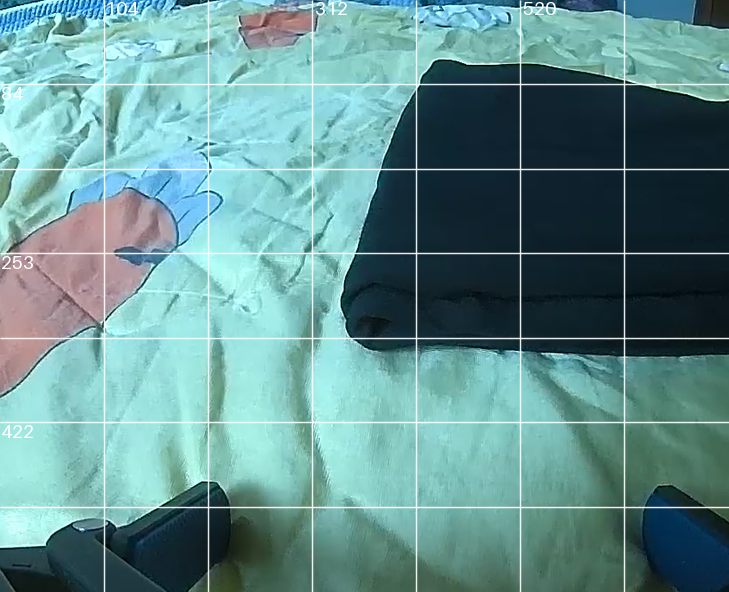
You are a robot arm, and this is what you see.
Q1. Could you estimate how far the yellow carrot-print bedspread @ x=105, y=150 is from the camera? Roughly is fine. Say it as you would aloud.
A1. thirty-five centimetres

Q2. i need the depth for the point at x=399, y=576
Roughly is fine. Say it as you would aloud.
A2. thirteen centimetres

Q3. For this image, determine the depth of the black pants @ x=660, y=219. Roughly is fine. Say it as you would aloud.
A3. twenty-one centimetres

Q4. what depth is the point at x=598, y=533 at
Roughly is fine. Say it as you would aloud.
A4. thirteen centimetres

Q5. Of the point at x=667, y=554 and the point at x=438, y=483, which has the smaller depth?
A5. the point at x=667, y=554

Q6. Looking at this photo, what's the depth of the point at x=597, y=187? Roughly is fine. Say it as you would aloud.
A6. twenty-three centimetres

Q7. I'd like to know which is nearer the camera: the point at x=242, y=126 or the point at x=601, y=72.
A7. the point at x=242, y=126

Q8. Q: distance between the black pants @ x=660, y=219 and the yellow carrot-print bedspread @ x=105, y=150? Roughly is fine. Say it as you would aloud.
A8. thirty centimetres

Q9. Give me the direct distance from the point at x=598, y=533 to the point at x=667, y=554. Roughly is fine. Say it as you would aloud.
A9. two centimetres

